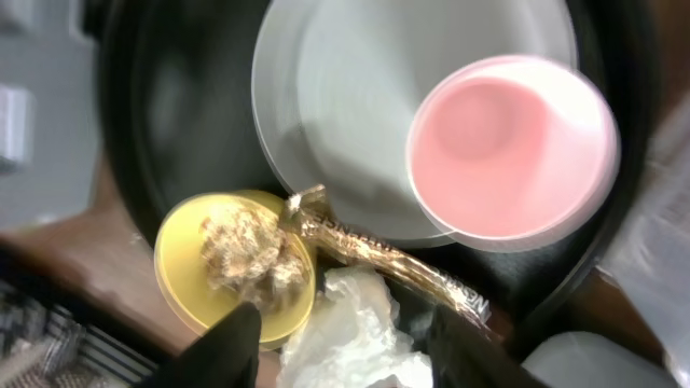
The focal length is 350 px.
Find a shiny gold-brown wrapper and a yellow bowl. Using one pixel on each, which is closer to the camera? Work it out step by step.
Shiny gold-brown wrapper: at (307, 220), depth ≈ 22.1 cm
Yellow bowl: at (199, 303), depth ≈ 27.0 cm
Depths: 22.1 < 27.0
Closer: shiny gold-brown wrapper
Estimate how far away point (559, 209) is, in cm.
14.5
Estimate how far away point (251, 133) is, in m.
0.26
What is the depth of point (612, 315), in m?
0.24
